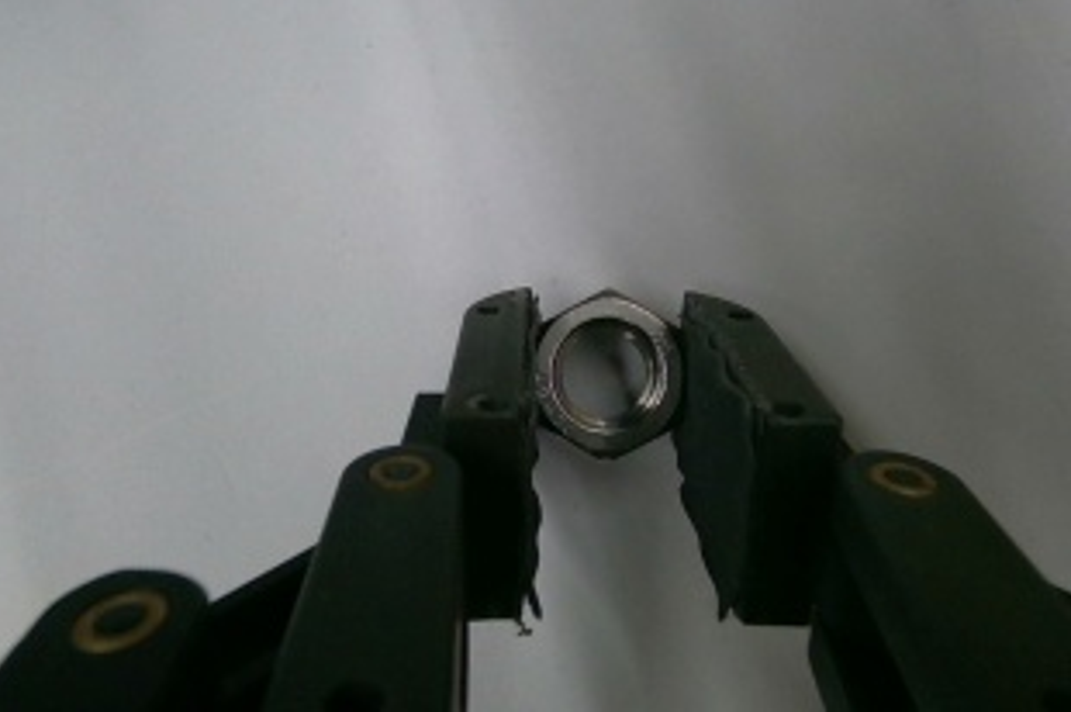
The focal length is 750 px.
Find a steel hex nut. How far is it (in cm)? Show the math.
Pixel: (609, 375)
Edges: (608, 292), (608, 454)
Apparent size = 454 − 292 = 162 px
True size ≈ 2.0 cm
Depth = focal length × true size ÷ apparent size = 750 × 2.0 ÷ 162 = 9.3 cm
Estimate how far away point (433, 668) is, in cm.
4.8
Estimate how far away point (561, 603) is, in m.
0.11
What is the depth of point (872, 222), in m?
0.12
